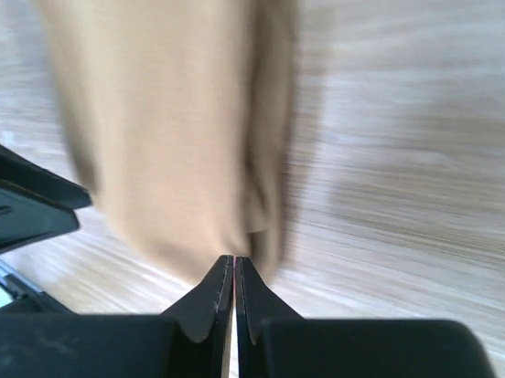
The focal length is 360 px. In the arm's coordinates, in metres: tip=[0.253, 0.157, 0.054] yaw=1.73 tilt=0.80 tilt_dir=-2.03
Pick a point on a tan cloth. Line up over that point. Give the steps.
Tan cloth: pixel (176, 87)
Spot straight below the gripper: (290, 225)
Offset right in the picture ≈ -0.065 m
Offset up in the picture ≈ 0.062 m
Picture right, in the arm's axes = (cos(yaw), sin(yaw)) = (cos(1.73), sin(1.73)) = (-0.159, 0.987)
Picture up, in the arm's axes = (-sin(yaw), cos(yaw)) = (-0.987, -0.159)
Move = offset right × picture right + offset up × picture up = -0.065 × (-0.159, 0.987) + 0.062 × (-0.987, -0.159) = (-0.051, -0.074) m
Goal = tip + move = (0.253, 0.157) + (-0.051, -0.074) = (0.202, 0.083) m
Length of the move = √((-0.051)² + (-0.074)²) = 0.090 m
Already lined up (within 0.02 m)? 0.090 ≥ 0.02, so no
